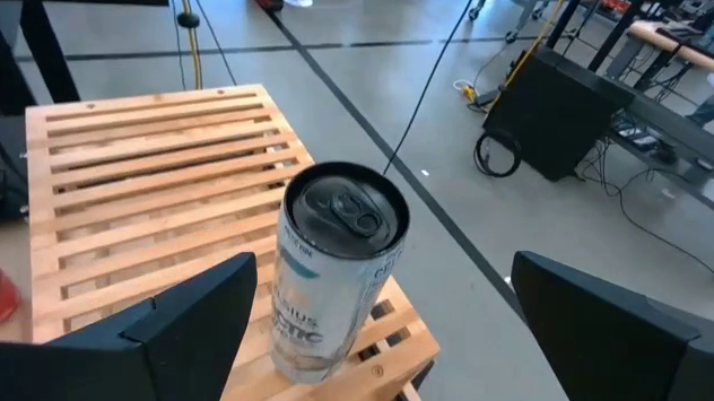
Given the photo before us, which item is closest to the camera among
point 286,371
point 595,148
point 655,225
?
point 286,371

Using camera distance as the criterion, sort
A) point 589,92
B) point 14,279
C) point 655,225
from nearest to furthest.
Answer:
point 14,279 < point 589,92 < point 655,225

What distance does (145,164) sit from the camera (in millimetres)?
352

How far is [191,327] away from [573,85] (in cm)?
231.4

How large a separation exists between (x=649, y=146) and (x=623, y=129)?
0.177 meters

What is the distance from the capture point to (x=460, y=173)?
6.899ft

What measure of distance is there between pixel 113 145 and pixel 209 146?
92mm

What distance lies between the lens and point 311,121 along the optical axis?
7.034ft

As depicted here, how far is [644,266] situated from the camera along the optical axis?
1.901 metres

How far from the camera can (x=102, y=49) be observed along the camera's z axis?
2206 mm

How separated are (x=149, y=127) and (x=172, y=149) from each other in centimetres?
4.0

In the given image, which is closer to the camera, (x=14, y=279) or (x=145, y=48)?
(x=14, y=279)

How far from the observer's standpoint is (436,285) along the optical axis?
5.057ft

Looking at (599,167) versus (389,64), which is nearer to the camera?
(599,167)

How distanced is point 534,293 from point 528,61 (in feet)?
7.541

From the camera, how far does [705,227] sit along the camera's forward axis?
223.7 centimetres

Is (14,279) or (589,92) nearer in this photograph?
(14,279)

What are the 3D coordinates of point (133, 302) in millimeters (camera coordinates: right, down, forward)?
(-164, 75, 264)

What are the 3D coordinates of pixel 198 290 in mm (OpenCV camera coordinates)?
(-34, 19, 78)

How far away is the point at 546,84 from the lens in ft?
6.675

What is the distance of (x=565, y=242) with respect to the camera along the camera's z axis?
1.895m

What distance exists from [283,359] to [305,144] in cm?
182.9

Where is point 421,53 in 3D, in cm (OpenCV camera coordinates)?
(55.9, -126.4, 314.7)
